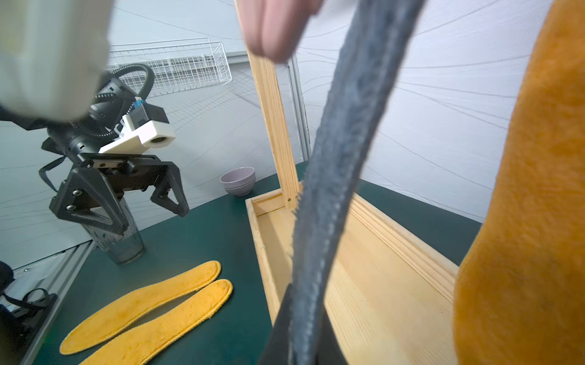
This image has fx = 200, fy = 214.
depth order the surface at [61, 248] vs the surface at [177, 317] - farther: the surface at [61, 248]
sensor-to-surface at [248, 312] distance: 312 mm
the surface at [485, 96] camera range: 342 mm
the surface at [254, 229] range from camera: 416 mm
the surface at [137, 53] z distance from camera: 540 mm
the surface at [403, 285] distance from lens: 308 mm
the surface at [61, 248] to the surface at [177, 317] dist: 536 mm
